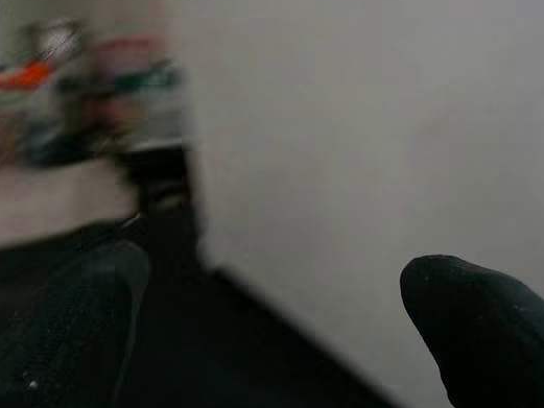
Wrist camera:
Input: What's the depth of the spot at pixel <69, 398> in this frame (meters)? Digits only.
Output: 0.061
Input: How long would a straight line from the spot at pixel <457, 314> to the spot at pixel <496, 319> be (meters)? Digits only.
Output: 0.010
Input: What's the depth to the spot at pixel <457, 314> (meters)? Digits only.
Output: 0.082
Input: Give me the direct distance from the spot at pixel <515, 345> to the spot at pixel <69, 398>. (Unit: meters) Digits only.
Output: 0.068
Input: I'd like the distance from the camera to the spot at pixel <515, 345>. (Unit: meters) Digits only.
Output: 0.068
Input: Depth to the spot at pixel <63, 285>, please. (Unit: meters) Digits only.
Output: 0.073
